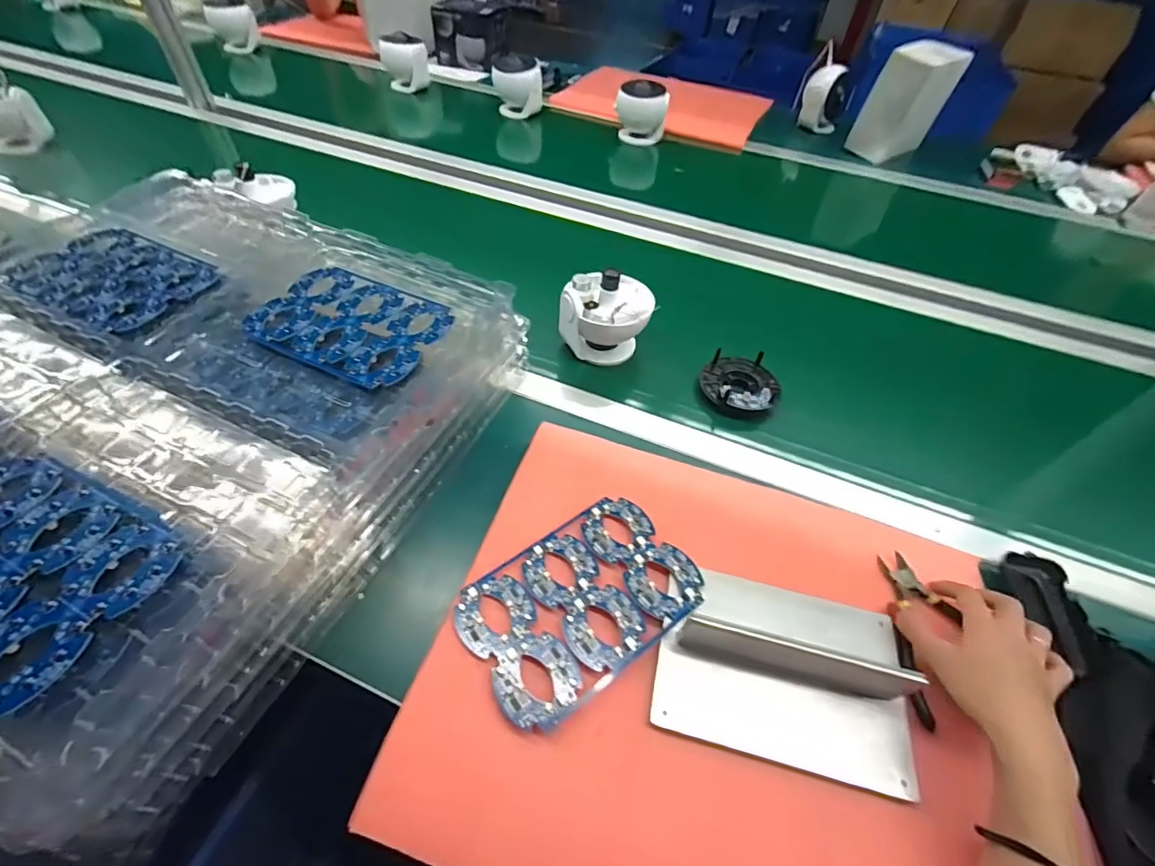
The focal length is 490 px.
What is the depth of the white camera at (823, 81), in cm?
124.8
